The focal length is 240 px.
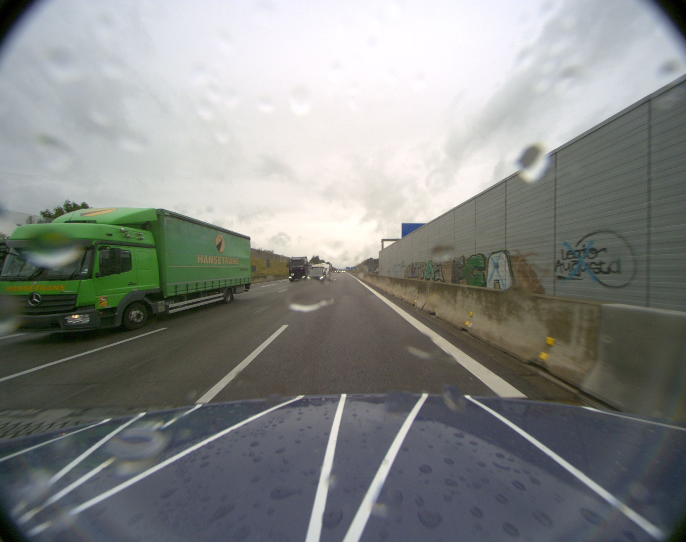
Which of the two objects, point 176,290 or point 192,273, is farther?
point 192,273

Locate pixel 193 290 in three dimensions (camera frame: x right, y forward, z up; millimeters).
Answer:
(-5803, 9268, -663)

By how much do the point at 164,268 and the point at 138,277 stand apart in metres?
0.99

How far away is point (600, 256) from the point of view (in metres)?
5.35

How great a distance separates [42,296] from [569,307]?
13.0m

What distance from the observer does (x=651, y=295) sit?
4441 millimetres

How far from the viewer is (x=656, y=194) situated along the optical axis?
4.37 metres

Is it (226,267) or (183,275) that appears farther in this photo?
(226,267)

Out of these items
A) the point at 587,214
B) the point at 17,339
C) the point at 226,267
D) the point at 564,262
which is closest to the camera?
the point at 587,214

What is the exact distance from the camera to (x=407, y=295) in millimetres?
10887

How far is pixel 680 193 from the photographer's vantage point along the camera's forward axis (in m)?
4.08

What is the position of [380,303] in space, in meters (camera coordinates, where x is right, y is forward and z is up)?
(1.69, 11.35, -1.42)

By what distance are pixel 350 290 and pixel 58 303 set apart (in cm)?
1495

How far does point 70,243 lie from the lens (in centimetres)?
590

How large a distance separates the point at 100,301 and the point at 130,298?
2.58ft

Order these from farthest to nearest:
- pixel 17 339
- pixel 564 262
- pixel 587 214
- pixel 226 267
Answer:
1. pixel 226 267
2. pixel 17 339
3. pixel 564 262
4. pixel 587 214

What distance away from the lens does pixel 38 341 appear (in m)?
6.43

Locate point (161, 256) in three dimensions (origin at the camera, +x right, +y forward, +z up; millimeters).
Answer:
(-6034, 7963, 556)

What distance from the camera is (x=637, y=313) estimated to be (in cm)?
468

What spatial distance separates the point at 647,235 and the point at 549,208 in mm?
2462

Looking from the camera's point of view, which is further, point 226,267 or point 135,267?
point 226,267

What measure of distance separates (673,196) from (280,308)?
1116 cm

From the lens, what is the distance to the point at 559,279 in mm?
6444
